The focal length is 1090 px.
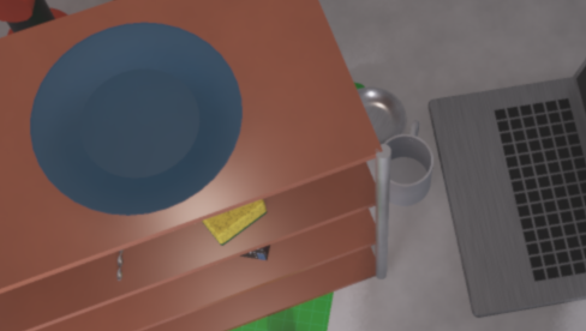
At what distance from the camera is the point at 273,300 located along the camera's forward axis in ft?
4.893

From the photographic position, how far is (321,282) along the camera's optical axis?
4.908 feet

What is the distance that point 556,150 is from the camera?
1544mm

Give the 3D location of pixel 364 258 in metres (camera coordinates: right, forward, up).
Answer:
(0.099, 1.505, -0.129)

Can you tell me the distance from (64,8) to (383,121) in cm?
52.6

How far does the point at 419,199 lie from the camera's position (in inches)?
60.42

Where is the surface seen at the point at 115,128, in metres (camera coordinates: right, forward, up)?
(-0.180, 1.128, 0.037)

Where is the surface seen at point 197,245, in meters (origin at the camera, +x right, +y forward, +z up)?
(-0.107, 1.229, -0.090)

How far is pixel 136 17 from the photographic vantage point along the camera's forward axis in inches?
46.49

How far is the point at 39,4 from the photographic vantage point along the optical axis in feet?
5.045

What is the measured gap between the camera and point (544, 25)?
163.5 centimetres

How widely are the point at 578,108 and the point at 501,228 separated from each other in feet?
0.723

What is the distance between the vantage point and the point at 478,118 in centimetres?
157.2

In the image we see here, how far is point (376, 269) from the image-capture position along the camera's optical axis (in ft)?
4.822
